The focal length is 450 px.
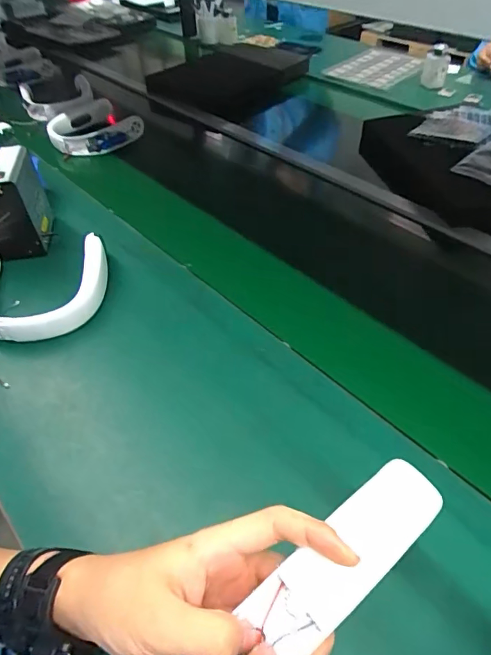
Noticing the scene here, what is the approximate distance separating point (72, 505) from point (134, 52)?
170.0 cm

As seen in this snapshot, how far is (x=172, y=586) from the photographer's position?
0.862 ft

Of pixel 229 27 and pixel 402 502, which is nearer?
pixel 402 502

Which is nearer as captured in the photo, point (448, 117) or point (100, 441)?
point (100, 441)

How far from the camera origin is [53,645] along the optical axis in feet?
0.957

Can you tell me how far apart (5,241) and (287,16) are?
146.9cm

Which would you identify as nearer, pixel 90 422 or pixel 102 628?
pixel 102 628

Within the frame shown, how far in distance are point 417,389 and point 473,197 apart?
0.482 meters

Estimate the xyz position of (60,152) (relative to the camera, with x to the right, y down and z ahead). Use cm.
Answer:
(-45.7, -43.1, 110.9)

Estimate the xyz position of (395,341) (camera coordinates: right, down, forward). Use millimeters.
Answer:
(224, 21, 671)

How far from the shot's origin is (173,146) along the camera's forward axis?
186.4 centimetres

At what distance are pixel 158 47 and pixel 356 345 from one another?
1749 millimetres

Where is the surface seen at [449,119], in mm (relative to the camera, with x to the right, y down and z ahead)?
(490, -499, 1077)

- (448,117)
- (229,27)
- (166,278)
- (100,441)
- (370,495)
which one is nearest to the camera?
(370,495)

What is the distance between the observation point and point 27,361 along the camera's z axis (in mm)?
644

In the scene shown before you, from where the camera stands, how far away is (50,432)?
1.847 feet

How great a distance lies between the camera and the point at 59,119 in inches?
46.00

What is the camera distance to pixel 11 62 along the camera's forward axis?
1.359 metres

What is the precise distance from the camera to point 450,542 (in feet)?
1.485

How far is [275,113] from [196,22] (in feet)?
2.005

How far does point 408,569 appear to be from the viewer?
43.5cm

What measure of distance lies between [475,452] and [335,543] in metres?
0.382

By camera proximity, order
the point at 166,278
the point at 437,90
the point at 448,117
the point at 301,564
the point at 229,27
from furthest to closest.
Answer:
the point at 229,27 > the point at 437,90 > the point at 448,117 > the point at 166,278 > the point at 301,564
